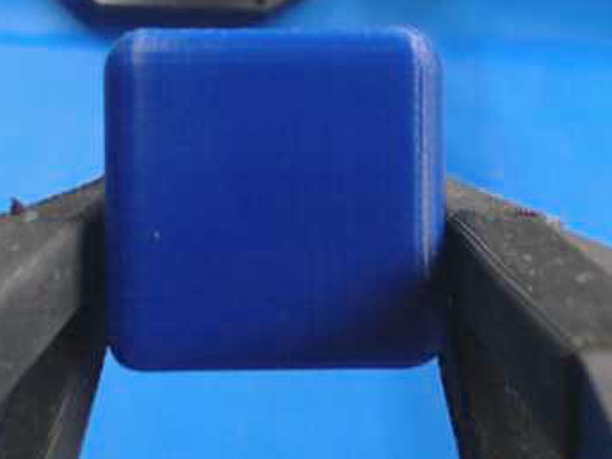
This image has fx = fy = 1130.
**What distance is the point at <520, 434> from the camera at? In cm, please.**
13.0cm

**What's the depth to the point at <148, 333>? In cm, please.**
13.6cm

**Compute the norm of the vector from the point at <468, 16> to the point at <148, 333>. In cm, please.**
50.0cm

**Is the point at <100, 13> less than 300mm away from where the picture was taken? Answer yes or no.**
no

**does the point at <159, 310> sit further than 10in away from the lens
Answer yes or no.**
no

